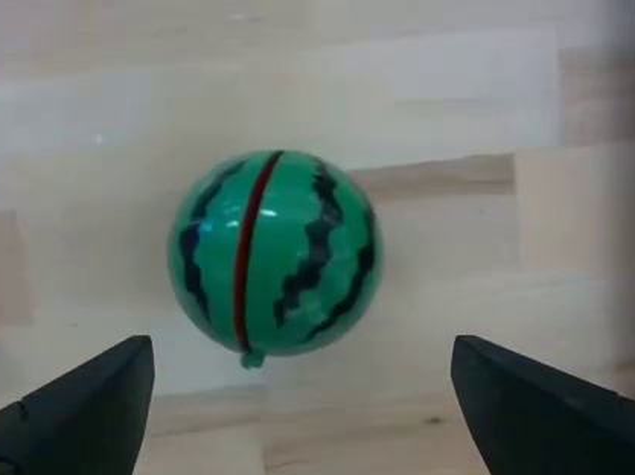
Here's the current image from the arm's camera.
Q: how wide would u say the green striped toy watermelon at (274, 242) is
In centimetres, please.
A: Something like 5.7 cm.
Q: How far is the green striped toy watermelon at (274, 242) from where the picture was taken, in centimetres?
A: Maybe 12.4 cm.
